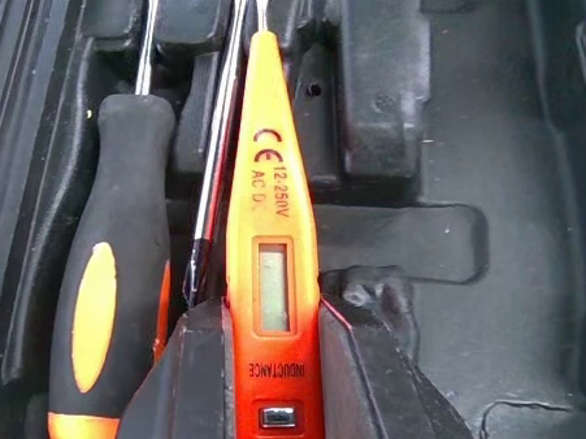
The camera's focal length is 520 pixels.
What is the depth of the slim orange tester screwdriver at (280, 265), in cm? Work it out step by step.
Actual span ≈ 1.7 cm
Edge pixels: (226, 267), (317, 264)
Span in pixels = √((317 - 226)² + (267 - 264)²) = 91 px
Depth = focal length · actual span / span in pixels = 520 · 1.7 / 91 = 9.7 cm
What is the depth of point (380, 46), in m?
0.116
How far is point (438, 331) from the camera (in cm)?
11.7
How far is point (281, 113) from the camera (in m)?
0.103
